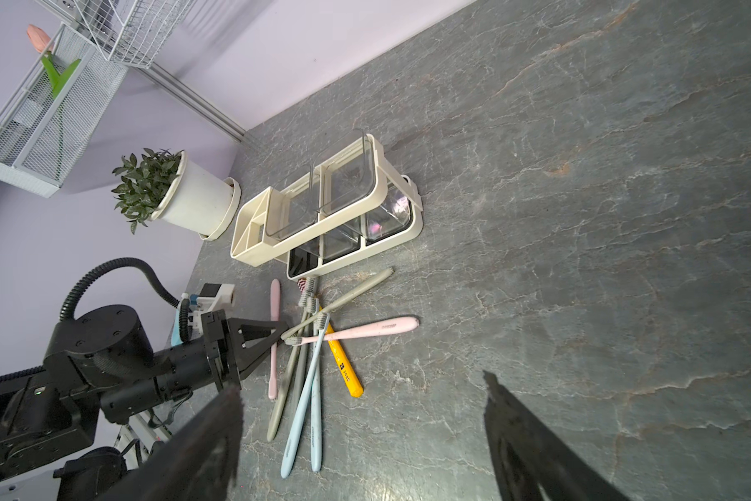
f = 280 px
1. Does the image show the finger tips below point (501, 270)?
Yes
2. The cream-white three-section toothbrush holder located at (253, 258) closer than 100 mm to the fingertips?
No
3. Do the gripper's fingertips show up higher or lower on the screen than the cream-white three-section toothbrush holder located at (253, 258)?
Lower
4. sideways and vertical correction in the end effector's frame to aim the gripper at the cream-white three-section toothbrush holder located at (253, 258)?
Left 143 mm and down 91 mm
